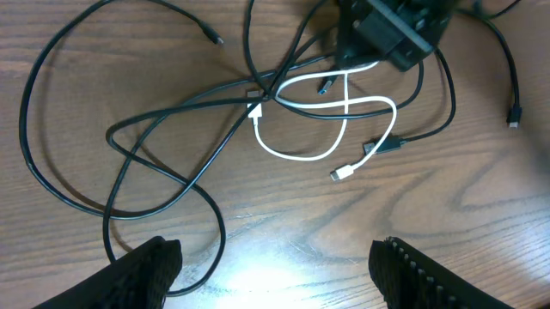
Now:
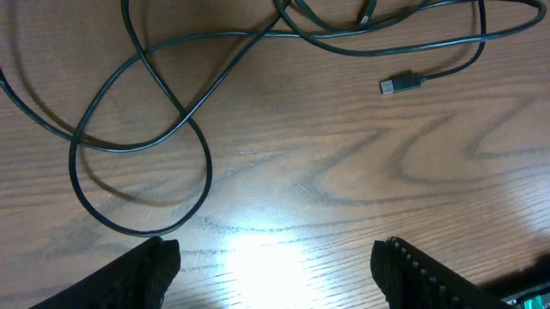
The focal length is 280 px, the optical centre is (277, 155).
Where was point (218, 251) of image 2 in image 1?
out of view
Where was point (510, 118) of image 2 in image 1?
[487, 171]
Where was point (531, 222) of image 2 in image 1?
[524, 272]
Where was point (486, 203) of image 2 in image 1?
[477, 255]
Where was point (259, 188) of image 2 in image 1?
[256, 250]
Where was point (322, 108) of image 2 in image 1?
[312, 171]
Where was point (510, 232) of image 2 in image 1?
[505, 283]
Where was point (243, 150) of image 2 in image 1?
[240, 214]
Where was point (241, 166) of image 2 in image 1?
[237, 229]
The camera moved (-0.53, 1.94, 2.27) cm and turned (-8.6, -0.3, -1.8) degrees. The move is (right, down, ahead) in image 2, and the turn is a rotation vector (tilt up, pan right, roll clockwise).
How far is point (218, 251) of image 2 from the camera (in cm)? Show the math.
In image 1: out of view, so can't triangulate
Estimated depth ≈ 25.6 cm
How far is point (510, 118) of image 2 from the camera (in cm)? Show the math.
In image 1: (487, 171)
Lens distortion: small
Without the rotation = (487, 171) rotated by (8.6, 0.3, 1.8) degrees = (490, 136)
Disparity in x = 490 − 510 = -20 px
Pixels from centre = 490 − 277 = 213 px
Depth = (focal length × move right − pixels from centre × move ahead) ÷ disparity = (280 × (-0.53) − 213 × 2.27) ÷ (-20) = (-148.4 − 483.51) ÷ (-20) = -631.91 ÷ (-20) = 31.6 cm
